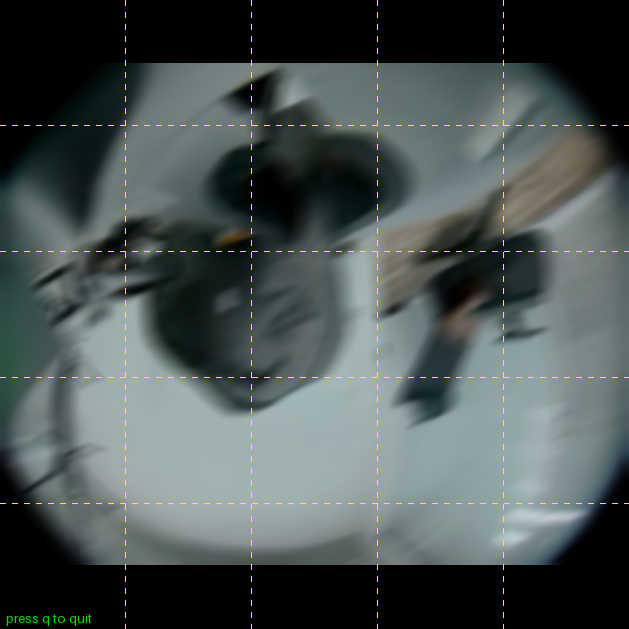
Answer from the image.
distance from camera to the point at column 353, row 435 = 1042 mm
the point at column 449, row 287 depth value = 522 mm
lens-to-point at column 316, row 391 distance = 1082 mm
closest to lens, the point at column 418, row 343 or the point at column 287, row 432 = The point at column 287, row 432
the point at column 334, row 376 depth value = 180 mm
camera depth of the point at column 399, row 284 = 1208 mm
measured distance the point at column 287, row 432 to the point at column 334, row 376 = 1082 mm
